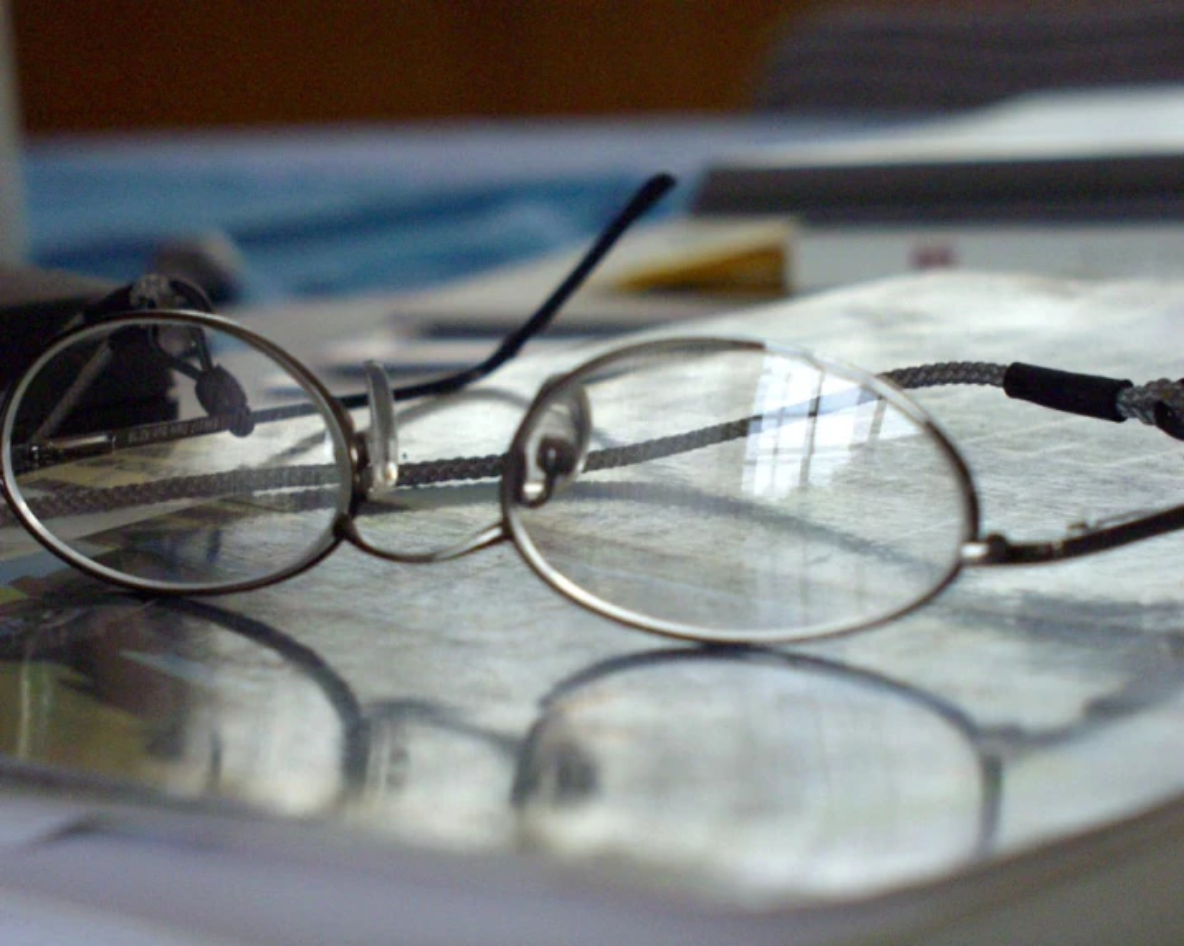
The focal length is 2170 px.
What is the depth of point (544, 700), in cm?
19.1
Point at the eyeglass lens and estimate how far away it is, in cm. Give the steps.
Location: (740, 493)
Edges: (508, 487), (971, 516)
Apparent size = sqrt((971 - 508)^2 + (516 - 487)^2) = 464 px
Actual size: about 4.7 cm
Depth = focal length * actual size / apparent size = 2170 * 4.7 / 464 = 22.0 cm
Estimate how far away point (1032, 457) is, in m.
0.252
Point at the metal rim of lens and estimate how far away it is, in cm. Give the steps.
Location: (700, 630)
Edges: (501, 495), (974, 488)
Apparent size = sqrt((974 - 501)^2 + (495 - 488)^2) = 473 px
Actual size: about 4.6 cm
Depth = focal length * actual size / apparent size = 2170 * 4.6 / 473 = 21.1 cm
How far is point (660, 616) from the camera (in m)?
0.206
